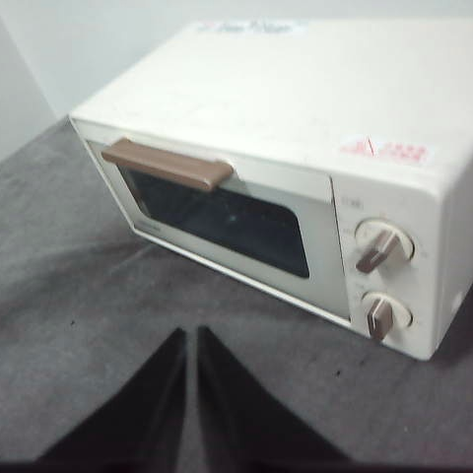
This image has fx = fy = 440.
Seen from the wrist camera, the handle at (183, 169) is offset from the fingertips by 5 mm left.
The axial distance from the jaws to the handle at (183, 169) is 234 mm.
